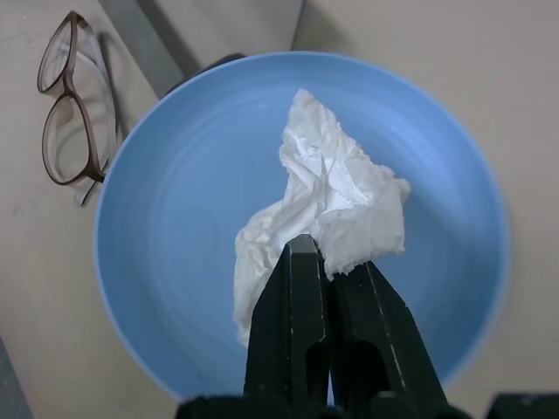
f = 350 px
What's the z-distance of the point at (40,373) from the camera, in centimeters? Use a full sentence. Relative to the camera, the point at (40,373) sits at a depth of 17.0 cm.
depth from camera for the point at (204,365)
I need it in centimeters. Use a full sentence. Along the camera's viewing axis, the point at (204,365) is 15.5 cm out.
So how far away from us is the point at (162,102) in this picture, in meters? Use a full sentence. The z-distance from the camera to the point at (162,102) is 0.173 m.
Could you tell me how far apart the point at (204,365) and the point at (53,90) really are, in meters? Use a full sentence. Taking depth into account, the point at (204,365) and the point at (53,90) are 0.201 m apart.
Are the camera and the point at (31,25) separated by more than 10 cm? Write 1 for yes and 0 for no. 1
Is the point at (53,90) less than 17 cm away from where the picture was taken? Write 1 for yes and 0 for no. 0
